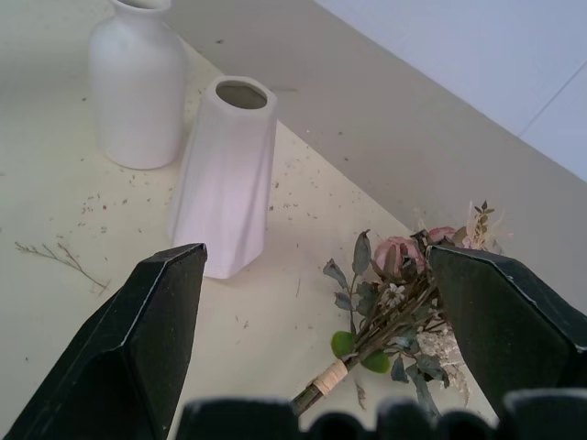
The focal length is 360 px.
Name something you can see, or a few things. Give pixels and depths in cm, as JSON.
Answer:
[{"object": "roses", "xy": [393, 284], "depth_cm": 30.0}]

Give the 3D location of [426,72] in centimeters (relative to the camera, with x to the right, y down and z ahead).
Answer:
(26.1, -28.0, 69.1)

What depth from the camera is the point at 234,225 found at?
24.7cm

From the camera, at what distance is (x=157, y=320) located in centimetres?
6.9

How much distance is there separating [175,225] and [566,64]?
2.059 feet

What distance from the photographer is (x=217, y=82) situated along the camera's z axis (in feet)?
0.69

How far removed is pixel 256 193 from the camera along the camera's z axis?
239 millimetres

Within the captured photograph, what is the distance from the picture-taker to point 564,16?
0.53 m

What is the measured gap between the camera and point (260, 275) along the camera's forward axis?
1.007 feet

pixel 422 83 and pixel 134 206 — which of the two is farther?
pixel 422 83

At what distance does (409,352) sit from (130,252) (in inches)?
8.91

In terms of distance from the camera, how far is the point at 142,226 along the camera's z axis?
30.5cm

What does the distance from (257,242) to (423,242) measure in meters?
0.13

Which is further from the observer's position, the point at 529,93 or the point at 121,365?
the point at 529,93

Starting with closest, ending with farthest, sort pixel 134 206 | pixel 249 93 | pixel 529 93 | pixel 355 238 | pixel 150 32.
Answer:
pixel 249 93, pixel 150 32, pixel 134 206, pixel 355 238, pixel 529 93

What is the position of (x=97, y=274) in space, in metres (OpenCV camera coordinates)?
(-0.143, 0.041, 0.267)

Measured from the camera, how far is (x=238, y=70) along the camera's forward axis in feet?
1.71

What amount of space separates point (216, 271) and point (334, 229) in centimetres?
13.9
